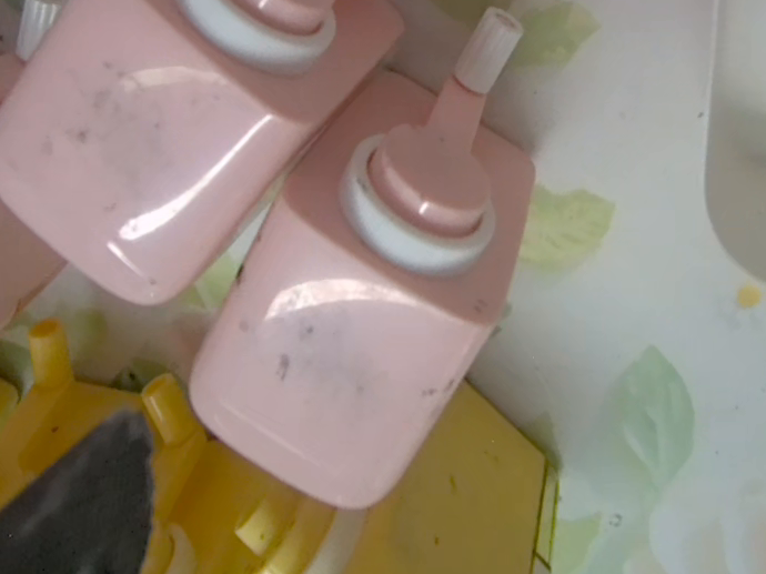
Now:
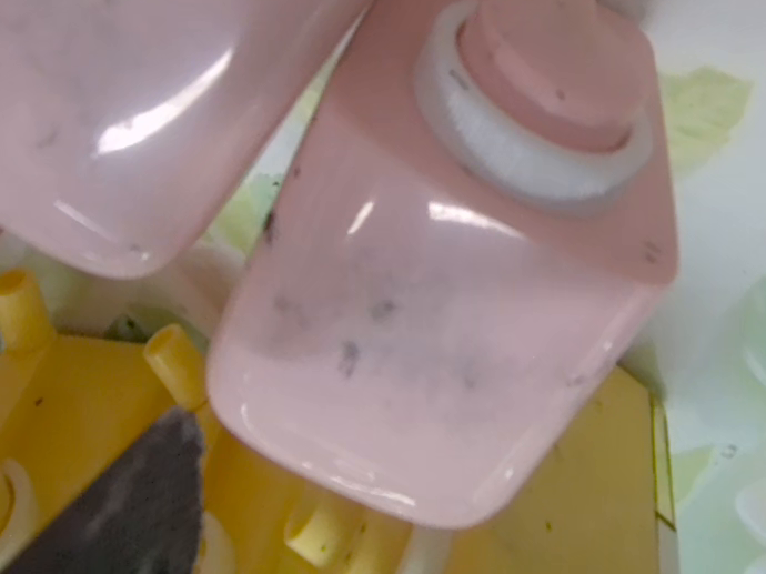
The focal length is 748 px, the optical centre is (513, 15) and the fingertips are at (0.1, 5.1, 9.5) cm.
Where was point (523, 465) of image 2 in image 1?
[402, 460]
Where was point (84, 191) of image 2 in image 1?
[127, 240]
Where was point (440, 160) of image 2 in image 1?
[348, 237]
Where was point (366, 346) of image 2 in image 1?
[295, 358]
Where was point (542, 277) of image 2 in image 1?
[409, 317]
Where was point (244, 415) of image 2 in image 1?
[212, 402]
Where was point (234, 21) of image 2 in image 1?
[228, 145]
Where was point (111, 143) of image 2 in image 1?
[148, 212]
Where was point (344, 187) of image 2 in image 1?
[288, 250]
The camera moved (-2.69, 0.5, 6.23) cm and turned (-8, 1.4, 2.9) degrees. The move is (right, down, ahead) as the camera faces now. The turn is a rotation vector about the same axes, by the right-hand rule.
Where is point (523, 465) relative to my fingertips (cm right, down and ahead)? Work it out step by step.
Same point in image 1: (402, 460)
Lens distortion: small, but non-square pixels can throw off triangulation
Depth ≈ 10.9 cm
Right of the camera ≈ 0.1 cm
Down from the camera ≈ 6.1 cm
Offset = (right, down, depth) - fingertips = (0.1, 6.1, 10.9) - (0.1, 5.1, 9.5) = (0.0, 1.0, 1.4) cm
Between the fingers? maybe
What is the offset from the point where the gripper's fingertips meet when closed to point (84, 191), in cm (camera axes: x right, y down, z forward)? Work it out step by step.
Same point in image 1: (127, 240)
Lens distortion: small
Without the rotation = (127, 240) rotated by (8, -1.4, -2.9) degrees = (126, 151)
Disparity in x = 126 - 84 = 42 px
Pixels from centre = 126 - 513 = -387 px
Depth = (focal length · move right - pixels from centre · move ahead) / disparity = (748 · (-2.69) - (-387) · 6.23) / 42 = (-2012.12 - (-2411.01)) / 42 = 398.89 / 42 = 9.5 cm
Right of the camera = (x - centre x) · depth / focal length = (84 - 513) · 9.5 / 748 = -5.4 cm
Down from the camera = (y - centre y) · depth / focal length = (191 - 15) · 9.5 / 748 = 2.2 cm
Offset = (right, down, depth) - fingertips = (-5.4, 2.2, 9.5) - (0.1, 5.1, 9.5) = (-5.5, -2.9, 0.0) cm
Between the fingers? no
